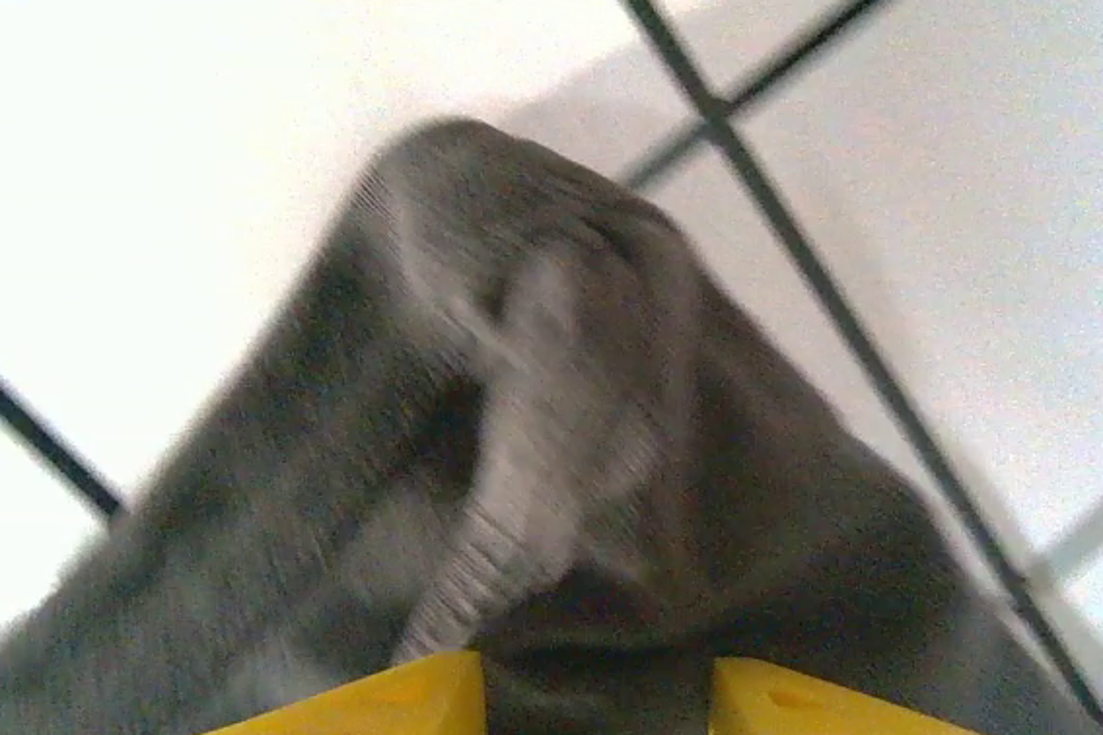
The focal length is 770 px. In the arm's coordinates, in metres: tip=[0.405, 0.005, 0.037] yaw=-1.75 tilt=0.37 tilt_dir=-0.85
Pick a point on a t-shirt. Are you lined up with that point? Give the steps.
T-shirt: at (553, 413)
Spot straight below the gripper: (597, 695)
Offset right in the picture ≈ -0.004 m
Offset up in the picture ≈ 0.034 m
Picture right, in the arm's axes = (cos(yaw), sin(yaw)) = (cos(-1.75), sin(-1.75)) = (-0.178, -0.984)
Picture up, in the arm's axes = (-sin(yaw), cos(yaw)) = (0.984, -0.178)
Move = offset right × picture right + offset up × picture up = -0.004 × (-0.178, -0.984) + 0.034 × (0.984, -0.178) = (0.034, -0.002) m
Goal = tip + move = (0.405, 0.005) + (0.034, -0.002) = (0.439, 0.003) m
Distance to move = √(0.034² + (-0.002)²) = 0.034 m
Lined up (within 0.02 m)? 0.034 ≥ 0.02, so no
